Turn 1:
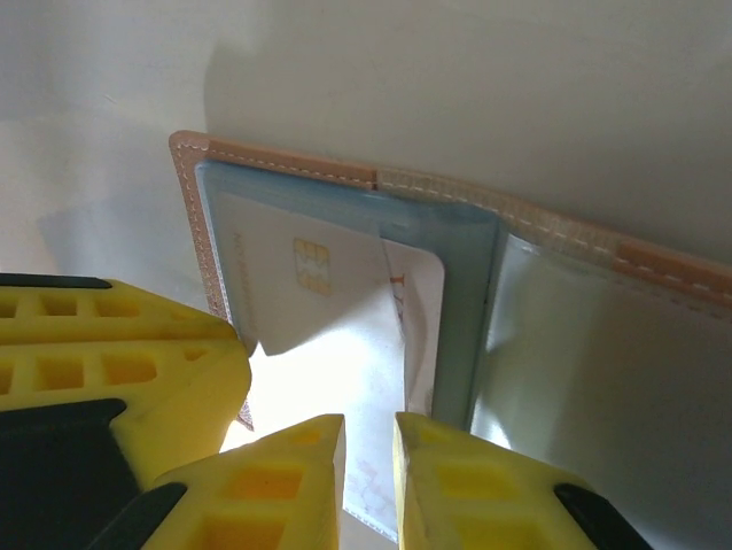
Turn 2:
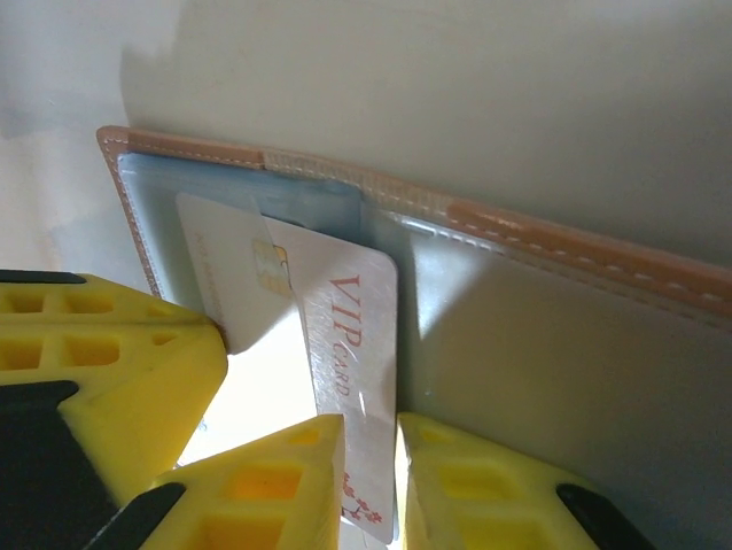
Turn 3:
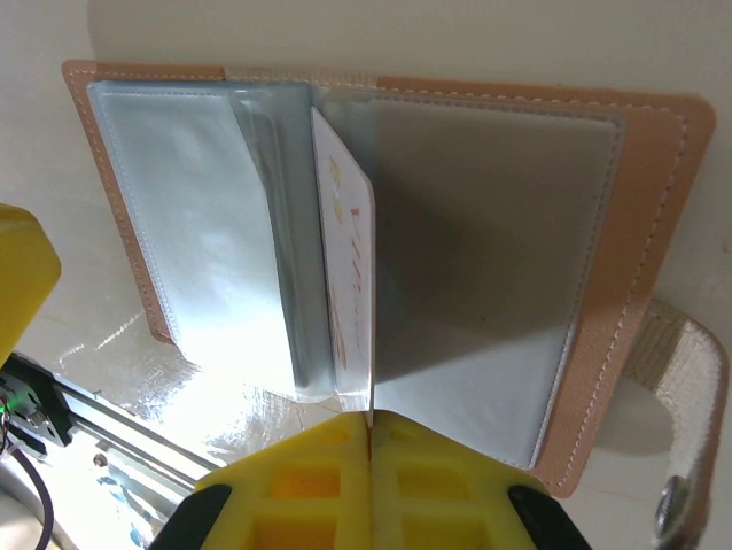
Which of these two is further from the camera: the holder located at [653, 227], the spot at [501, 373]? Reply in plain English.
The spot at [501, 373] is the farther one.

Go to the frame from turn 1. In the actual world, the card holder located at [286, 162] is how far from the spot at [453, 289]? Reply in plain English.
About 4.6 centimeters, straight-line.

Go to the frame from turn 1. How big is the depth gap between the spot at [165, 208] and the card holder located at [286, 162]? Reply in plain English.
Something like 4.2 centimeters.

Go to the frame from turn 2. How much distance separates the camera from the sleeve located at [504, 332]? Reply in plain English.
Approximately 7.1 centimeters.

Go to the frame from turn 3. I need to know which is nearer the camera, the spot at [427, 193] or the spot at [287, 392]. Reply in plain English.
Going with the spot at [427, 193].

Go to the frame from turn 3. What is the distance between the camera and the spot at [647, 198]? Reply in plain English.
I'd estimate 8.4 centimeters.

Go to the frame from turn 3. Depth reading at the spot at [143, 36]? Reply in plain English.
Estimated at 11.9 centimeters.

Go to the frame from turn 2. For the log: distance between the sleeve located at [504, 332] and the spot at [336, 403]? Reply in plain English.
Just about 4.2 centimeters.

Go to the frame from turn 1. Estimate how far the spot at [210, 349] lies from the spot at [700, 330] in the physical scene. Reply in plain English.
I'd say 9.4 centimeters.

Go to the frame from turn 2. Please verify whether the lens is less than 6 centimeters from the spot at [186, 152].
No

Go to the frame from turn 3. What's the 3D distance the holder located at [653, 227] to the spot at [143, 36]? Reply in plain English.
About 13.1 centimeters, straight-line.

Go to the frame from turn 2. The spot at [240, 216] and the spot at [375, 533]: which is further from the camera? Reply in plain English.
the spot at [375, 533]

